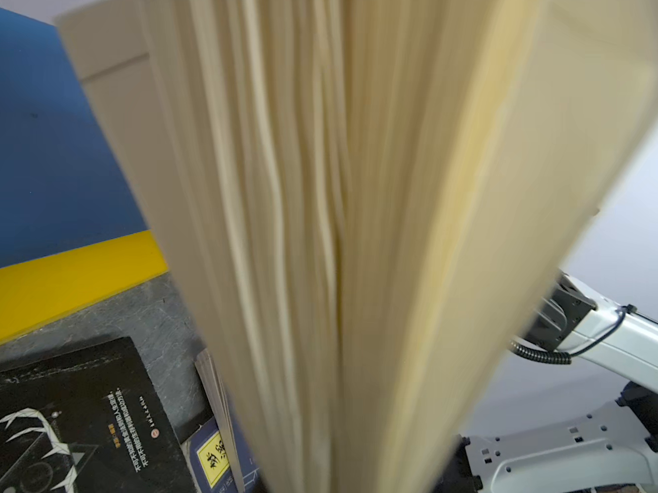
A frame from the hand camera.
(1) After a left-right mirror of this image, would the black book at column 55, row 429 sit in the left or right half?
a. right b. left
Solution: a.
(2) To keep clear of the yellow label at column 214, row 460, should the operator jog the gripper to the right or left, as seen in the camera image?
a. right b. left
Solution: a.
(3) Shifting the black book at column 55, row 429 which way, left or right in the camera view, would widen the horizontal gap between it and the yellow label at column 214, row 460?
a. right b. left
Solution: b.
